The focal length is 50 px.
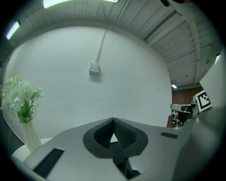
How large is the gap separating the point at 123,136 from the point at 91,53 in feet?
2.243

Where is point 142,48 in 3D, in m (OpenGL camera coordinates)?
(0.586, 0.851, -0.816)

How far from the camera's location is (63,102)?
1.181 ft

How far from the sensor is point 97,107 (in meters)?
0.447

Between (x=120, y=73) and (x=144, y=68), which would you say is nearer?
(x=120, y=73)

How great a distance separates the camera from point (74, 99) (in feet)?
1.291

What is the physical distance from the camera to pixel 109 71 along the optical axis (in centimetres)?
52.3

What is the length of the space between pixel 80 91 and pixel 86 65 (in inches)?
10.19

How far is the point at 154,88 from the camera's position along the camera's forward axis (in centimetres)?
73.9

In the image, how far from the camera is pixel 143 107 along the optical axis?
611 mm

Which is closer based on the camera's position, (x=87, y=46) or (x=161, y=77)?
(x=87, y=46)

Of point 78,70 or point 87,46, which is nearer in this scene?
point 78,70

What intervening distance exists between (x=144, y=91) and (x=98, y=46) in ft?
2.639

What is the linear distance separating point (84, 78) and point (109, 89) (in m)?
0.247

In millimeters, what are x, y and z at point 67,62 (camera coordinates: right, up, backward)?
(-452, 283, -404)

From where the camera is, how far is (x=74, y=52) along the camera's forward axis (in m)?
0.432

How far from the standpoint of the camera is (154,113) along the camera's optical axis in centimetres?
67.6
